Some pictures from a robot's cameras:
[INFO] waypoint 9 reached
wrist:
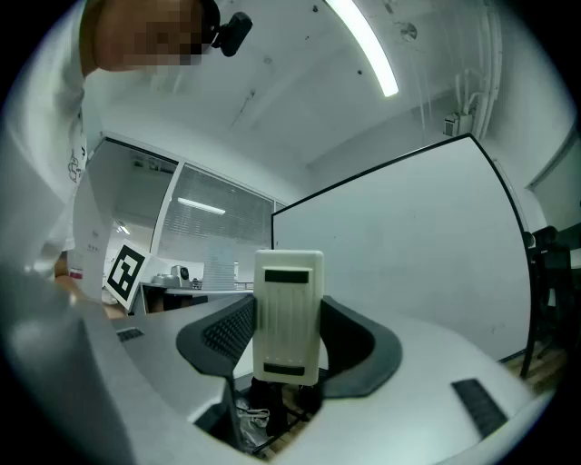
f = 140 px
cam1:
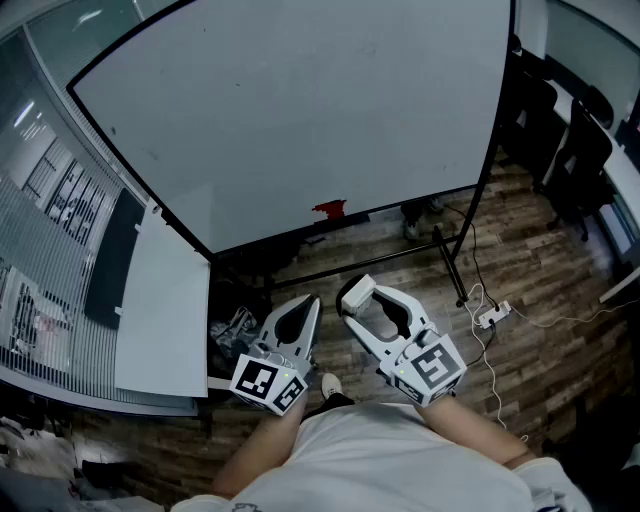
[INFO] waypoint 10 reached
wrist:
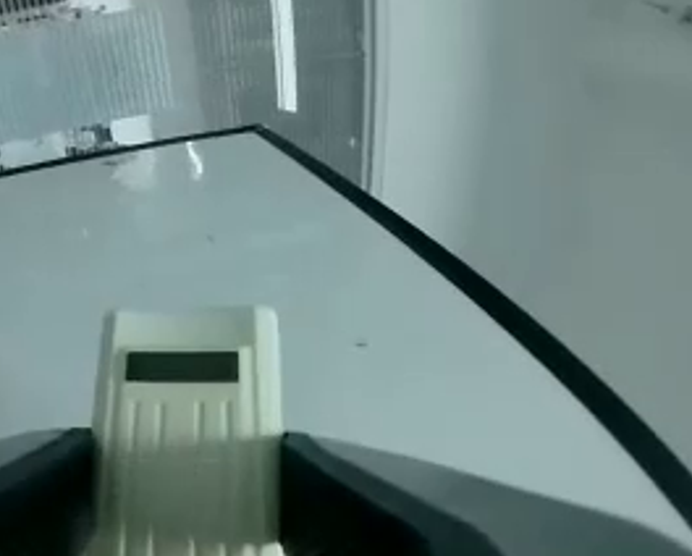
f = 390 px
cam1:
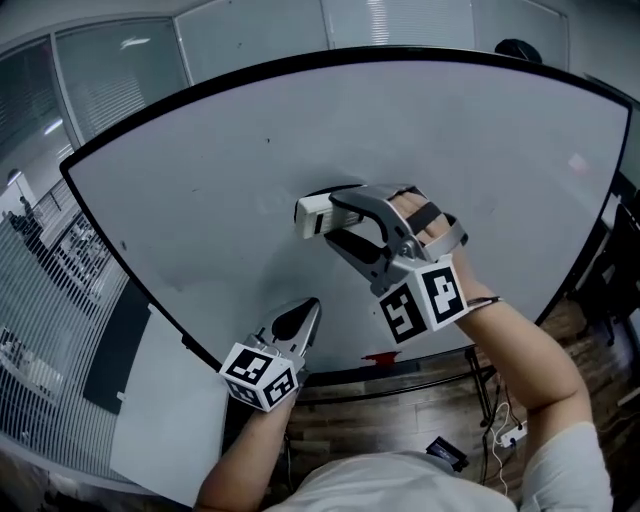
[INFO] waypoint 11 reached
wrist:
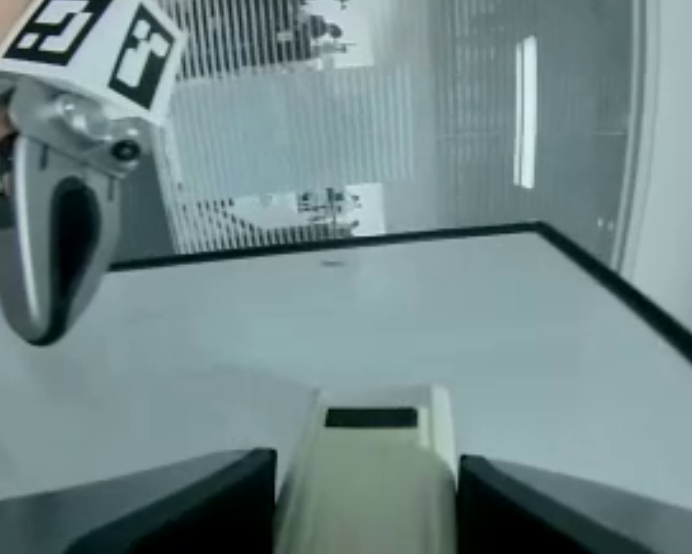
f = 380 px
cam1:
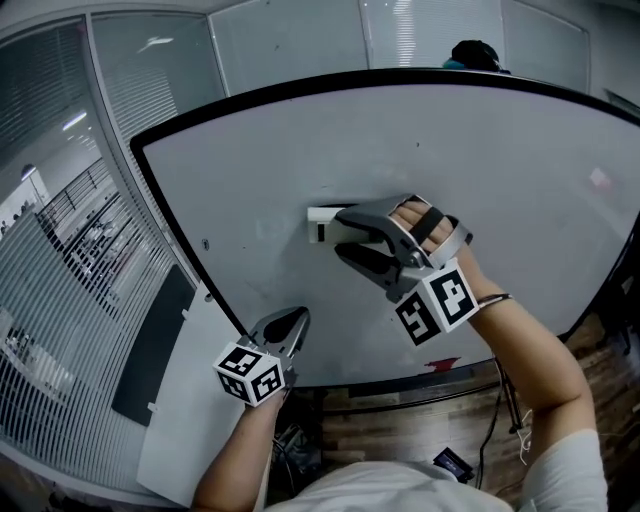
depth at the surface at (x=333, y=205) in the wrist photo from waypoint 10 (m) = 0.3
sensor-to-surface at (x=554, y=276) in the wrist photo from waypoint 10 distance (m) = 2.6
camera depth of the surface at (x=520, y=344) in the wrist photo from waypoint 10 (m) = 0.2
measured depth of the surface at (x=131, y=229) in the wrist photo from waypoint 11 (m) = 1.1
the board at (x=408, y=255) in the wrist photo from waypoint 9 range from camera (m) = 0.4
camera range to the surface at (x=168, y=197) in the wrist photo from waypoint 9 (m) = 1.0
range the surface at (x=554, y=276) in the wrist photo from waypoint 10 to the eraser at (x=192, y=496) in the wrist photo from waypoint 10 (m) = 2.8
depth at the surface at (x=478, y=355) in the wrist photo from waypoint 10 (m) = 0.2
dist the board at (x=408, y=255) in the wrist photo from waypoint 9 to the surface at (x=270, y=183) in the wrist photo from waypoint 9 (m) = 2.0
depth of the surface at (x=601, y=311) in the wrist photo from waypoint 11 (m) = 0.2
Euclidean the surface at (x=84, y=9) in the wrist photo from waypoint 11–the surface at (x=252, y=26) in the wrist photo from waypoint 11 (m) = 0.9
